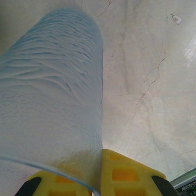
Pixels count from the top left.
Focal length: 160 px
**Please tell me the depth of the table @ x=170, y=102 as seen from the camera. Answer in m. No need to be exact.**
The table @ x=170, y=102 has a depth from the camera of 0.20 metres.

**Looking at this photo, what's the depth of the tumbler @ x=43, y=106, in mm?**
From the viewpoint of this photo, the tumbler @ x=43, y=106 is 66 millimetres away.

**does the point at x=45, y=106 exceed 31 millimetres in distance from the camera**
yes

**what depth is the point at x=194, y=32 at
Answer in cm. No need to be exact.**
The distance between the lens and the point at x=194, y=32 is 14 centimetres.

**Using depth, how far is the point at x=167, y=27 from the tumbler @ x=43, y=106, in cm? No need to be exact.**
Straight-line distance, the point at x=167, y=27 to the tumbler @ x=43, y=106: 14 centimetres.

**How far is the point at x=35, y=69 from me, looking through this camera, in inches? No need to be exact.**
From the lens, the point at x=35, y=69 is about 3 inches away.

